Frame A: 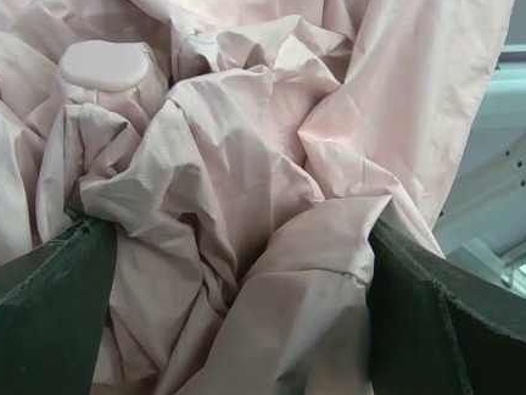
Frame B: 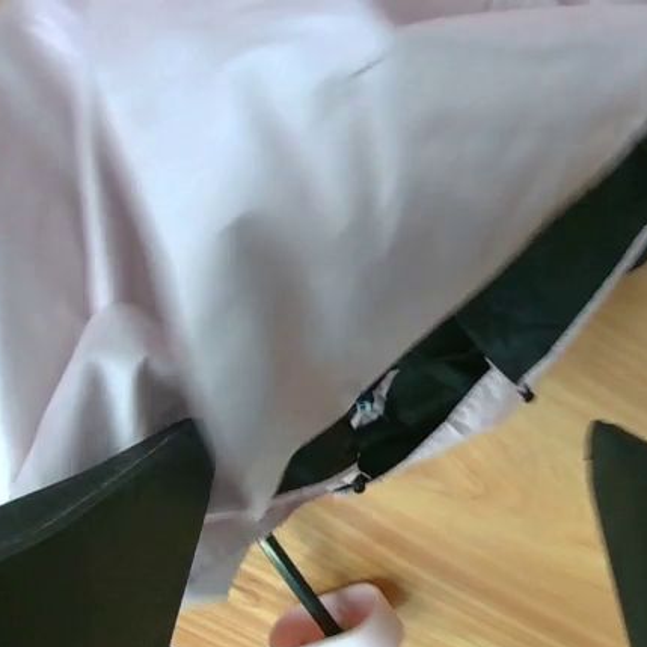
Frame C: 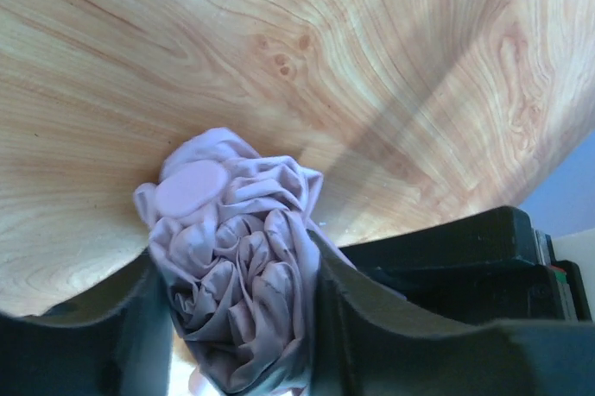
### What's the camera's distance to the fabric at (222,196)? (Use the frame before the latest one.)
About 10.0 centimetres.

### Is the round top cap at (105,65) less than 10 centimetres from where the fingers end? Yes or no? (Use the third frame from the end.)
Yes

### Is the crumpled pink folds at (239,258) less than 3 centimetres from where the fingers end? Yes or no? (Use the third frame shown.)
No

